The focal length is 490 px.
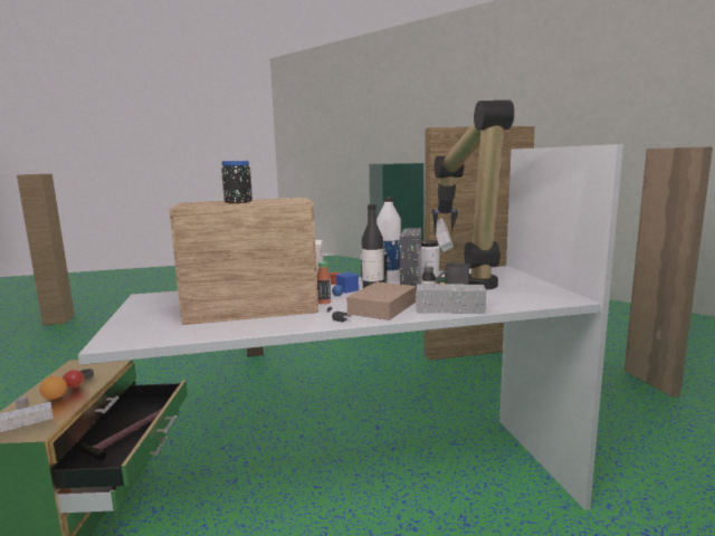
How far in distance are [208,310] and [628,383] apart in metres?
2.23

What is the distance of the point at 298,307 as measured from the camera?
1469 millimetres

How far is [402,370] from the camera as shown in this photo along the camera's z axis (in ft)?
9.14

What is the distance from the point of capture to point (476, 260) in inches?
66.13

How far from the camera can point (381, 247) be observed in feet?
5.50

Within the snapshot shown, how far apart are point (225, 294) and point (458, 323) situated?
68.2 cm

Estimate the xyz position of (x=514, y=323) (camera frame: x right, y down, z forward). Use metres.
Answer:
(0.653, 0.230, 2.031)

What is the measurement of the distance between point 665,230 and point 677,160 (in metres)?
0.33

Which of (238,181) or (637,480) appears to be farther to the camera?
(637,480)

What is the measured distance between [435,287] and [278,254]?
0.48 metres

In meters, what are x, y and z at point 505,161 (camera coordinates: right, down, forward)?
(0.832, -0.600, 2.744)

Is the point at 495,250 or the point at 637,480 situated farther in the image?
the point at 637,480

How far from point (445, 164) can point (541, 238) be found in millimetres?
470

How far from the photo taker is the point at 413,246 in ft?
5.23

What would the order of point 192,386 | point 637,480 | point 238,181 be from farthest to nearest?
point 192,386 > point 637,480 > point 238,181

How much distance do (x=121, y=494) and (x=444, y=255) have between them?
193.3 cm

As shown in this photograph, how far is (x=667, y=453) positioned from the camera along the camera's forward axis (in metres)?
1.95

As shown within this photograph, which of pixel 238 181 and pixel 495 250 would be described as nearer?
pixel 238 181

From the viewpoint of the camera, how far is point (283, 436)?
2.15 m

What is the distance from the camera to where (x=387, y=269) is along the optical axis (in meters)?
1.84

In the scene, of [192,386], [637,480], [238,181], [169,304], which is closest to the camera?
[238,181]

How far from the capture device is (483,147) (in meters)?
1.58

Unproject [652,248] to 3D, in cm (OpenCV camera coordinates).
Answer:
(148.3, -9.8, 245.0)
